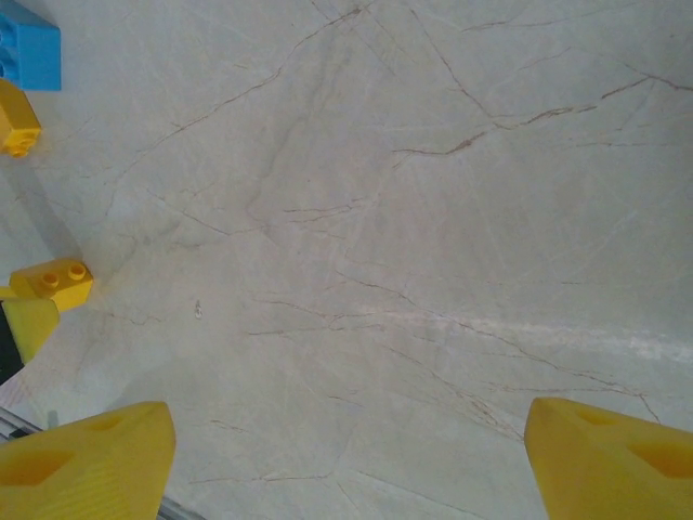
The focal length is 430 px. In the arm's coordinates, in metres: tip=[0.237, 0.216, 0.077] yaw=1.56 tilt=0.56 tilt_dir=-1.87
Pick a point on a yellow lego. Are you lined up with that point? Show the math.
Yellow lego: pixel (20, 127)
Spot straight below the gripper: (446, 312)
Offset right in the image ≈ -0.248 m
Offset up in the image ≈ 0.064 m
Image right, in the arm's axes = (cos(yaw), sin(yaw)) = (cos(1.56), sin(1.56)) = (0.011, 1.000)
Image up, in the arm's axes = (-sin(yaw), cos(yaw)) = (-1.000, 0.011)
Move = offset right × image right + offset up × image up = -0.248 × (0.011, 1.000) + 0.064 × (-1.000, 0.011) = (-0.067, -0.247) m
Target = tip + move = (0.237, 0.216) + (-0.067, -0.247) = (0.170, -0.031) m
Length of the move = √((-0.067)² + (-0.247)²) = 0.256 m
Lined up (within 0.02 m)? 0.256 ≥ 0.02, so no
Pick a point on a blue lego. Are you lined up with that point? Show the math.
Blue lego: pixel (29, 40)
Spot straight below the gripper: (446, 312)
Offset right in the image ≈ -0.206 m
Offset up in the image ≈ 0.104 m
Image right, in the arm's axes = (cos(yaw), sin(yaw)) = (cos(1.56), sin(1.56)) = (0.011, 1.000)
Image up, in the arm's axes = (-sin(yaw), cos(yaw)) = (-1.000, 0.011)
Move = offset right × image right + offset up × image up = -0.206 × (0.011, 1.000) + 0.104 × (-1.000, 0.011) = (-0.106, -0.205) m
Target = tip + move = (0.237, 0.216) + (-0.106, -0.205) = (0.131, 0.011) m
Length of the move = √((-0.106)² + (-0.205)²) = 0.231 m
Lined up (within 0.02 m)? 0.231 ≥ 0.02, so no
